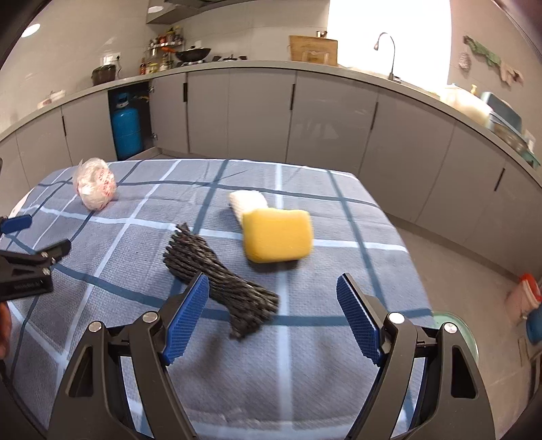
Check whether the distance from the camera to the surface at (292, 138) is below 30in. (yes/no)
no

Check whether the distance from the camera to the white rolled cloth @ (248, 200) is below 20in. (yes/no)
yes

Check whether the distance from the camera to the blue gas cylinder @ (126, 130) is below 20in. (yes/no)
no

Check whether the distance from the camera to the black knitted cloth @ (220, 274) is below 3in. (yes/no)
no

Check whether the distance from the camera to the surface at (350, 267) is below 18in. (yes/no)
yes

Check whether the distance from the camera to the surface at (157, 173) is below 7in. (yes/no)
no

